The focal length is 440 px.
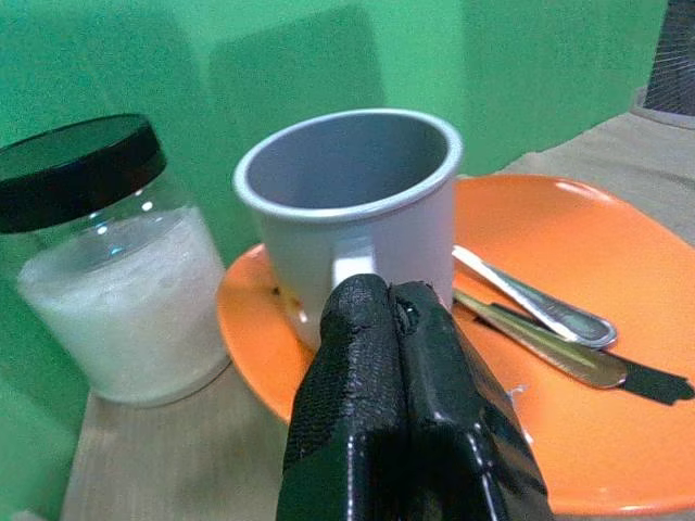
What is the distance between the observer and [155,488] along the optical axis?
0.734 feet

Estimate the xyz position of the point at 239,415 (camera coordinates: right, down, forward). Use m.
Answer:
(-0.063, 0.086, 0.248)

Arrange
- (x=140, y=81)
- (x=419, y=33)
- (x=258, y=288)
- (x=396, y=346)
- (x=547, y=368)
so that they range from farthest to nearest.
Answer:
(x=419, y=33)
(x=140, y=81)
(x=258, y=288)
(x=547, y=368)
(x=396, y=346)

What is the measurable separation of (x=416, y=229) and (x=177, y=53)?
21.9cm

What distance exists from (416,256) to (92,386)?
0.208m

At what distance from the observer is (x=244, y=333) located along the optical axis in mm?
191

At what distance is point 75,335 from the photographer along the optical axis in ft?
0.728

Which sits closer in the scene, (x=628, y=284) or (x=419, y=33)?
(x=628, y=284)

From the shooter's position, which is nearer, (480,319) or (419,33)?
(480,319)

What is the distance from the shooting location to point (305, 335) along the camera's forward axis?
17.9 cm

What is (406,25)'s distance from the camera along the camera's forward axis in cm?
33.2

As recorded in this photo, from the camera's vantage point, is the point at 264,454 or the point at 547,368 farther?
the point at 264,454

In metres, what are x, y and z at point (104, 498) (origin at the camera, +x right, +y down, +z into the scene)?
(-0.126, 0.121, 0.225)

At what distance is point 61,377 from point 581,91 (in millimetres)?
502

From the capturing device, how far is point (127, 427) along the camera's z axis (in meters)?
0.256

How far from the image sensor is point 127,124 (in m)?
0.223

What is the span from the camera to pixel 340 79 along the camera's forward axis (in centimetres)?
32.8

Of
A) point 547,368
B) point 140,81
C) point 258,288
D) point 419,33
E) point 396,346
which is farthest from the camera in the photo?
point 419,33

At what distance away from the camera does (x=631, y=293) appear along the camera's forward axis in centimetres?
20.1

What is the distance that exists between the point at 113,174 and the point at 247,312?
0.289 feet

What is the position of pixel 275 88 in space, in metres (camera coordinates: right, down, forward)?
(-0.054, -0.122, 0.309)

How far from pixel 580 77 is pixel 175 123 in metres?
0.379
